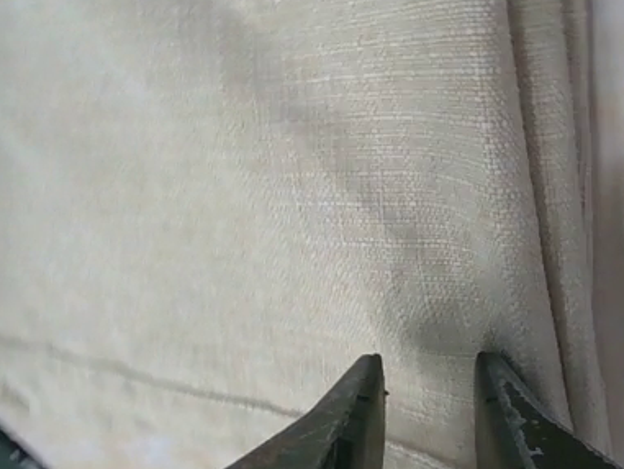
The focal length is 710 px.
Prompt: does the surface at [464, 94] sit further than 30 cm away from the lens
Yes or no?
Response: no

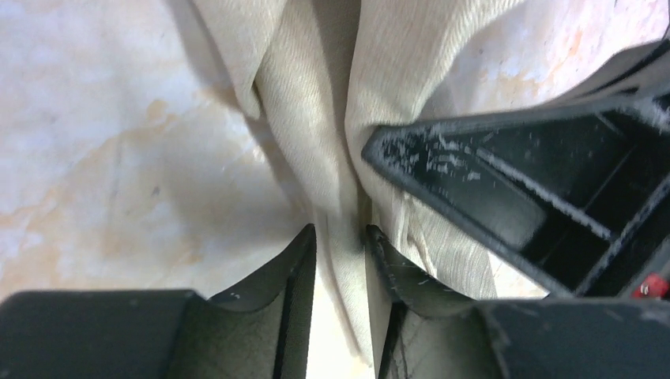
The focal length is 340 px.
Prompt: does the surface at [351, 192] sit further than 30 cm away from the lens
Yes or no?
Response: no

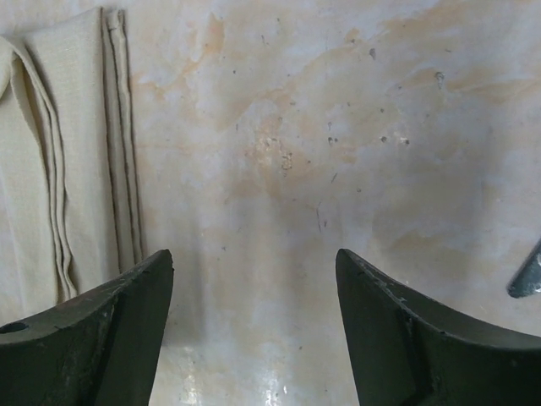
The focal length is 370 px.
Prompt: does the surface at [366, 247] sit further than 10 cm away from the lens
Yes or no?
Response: yes

